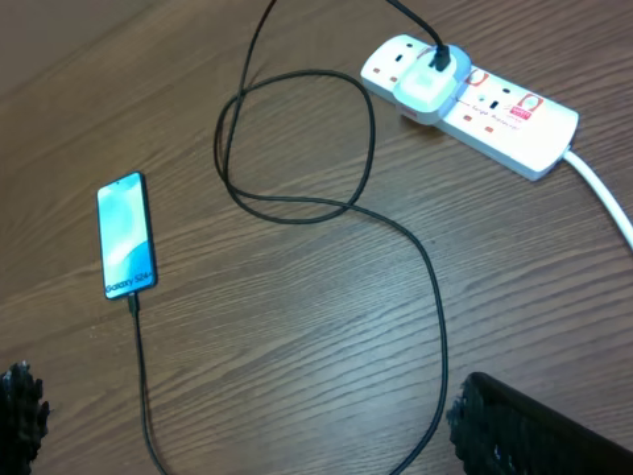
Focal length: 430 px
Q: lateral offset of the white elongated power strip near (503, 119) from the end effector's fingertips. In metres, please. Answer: right 0.223 m
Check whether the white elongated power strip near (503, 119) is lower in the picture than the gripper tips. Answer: no
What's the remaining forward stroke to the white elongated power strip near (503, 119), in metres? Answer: 0.325 m
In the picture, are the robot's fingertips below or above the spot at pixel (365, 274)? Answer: below
